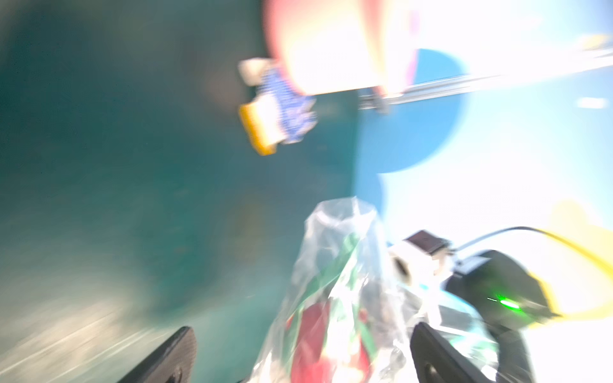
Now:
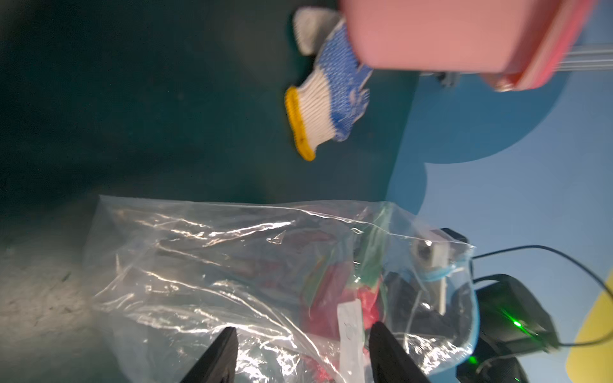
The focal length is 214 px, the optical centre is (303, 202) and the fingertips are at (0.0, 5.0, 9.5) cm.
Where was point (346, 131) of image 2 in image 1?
[294, 137]
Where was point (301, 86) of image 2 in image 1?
[249, 103]
